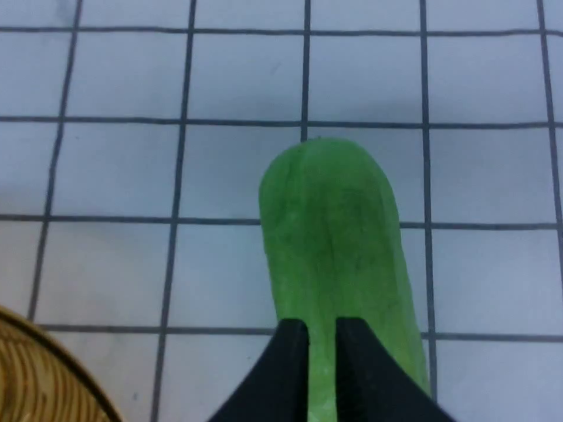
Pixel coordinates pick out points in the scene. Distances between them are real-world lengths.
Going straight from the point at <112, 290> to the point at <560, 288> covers 16.4cm.
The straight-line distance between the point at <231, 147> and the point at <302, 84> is 3.9cm.
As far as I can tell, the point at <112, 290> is 19.8cm from the camera.
